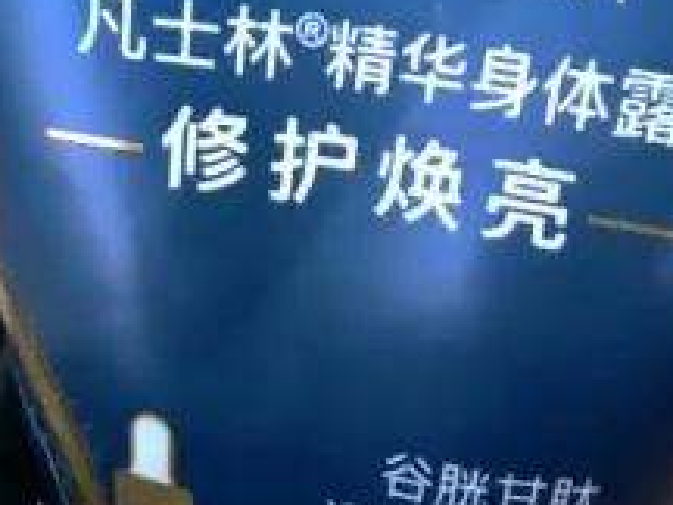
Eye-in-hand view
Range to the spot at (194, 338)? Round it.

3 in from the camera.

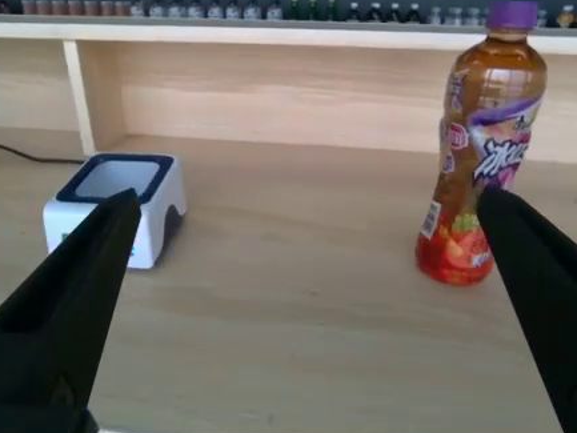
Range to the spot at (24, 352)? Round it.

3 in from the camera.

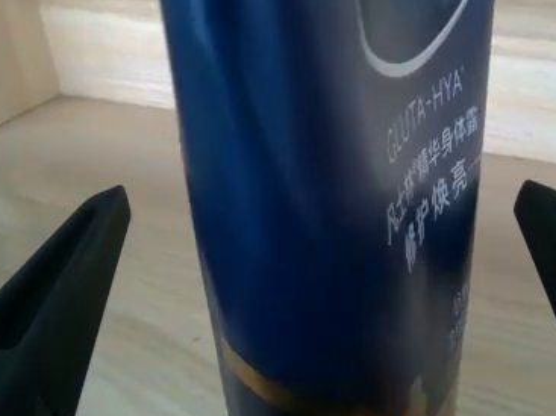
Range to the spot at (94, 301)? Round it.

4 in from the camera.

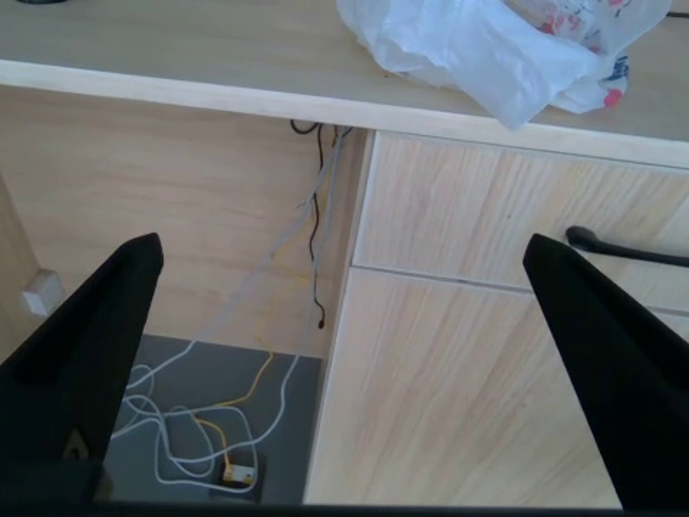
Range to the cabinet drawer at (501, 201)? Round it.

13 in from the camera.

